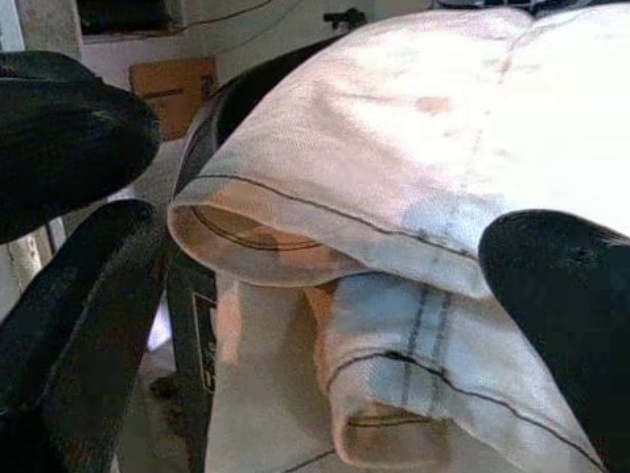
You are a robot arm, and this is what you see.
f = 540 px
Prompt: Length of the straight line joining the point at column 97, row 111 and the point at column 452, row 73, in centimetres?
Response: 9.4 cm.

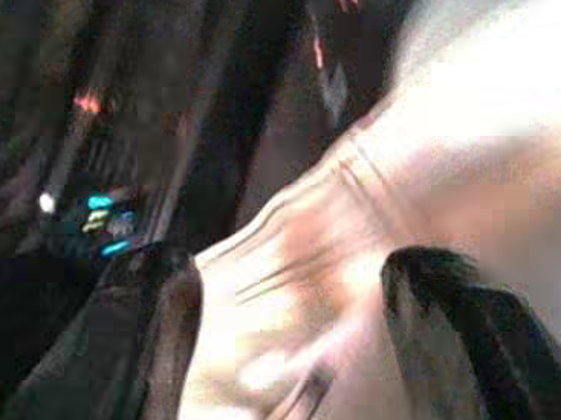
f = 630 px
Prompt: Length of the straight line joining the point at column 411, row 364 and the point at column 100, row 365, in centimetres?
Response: 4.6 cm.

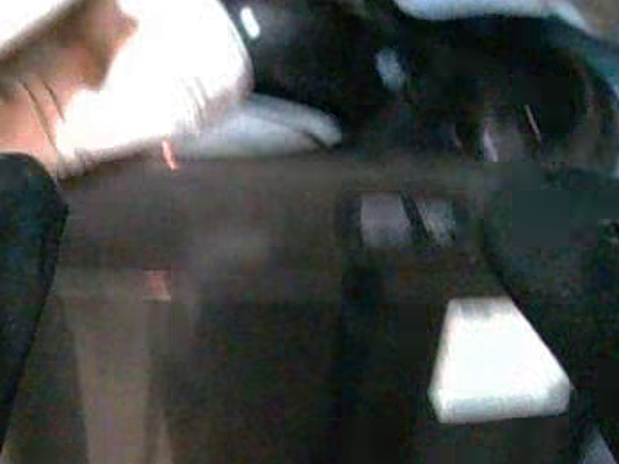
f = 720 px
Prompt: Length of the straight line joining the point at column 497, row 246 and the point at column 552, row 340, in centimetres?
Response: 1.4 cm.

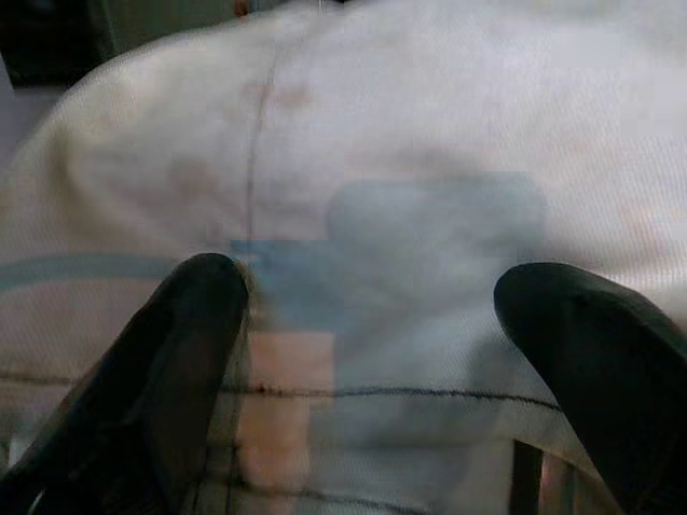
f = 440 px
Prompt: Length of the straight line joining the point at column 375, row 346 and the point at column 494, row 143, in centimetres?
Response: 5.5 cm.

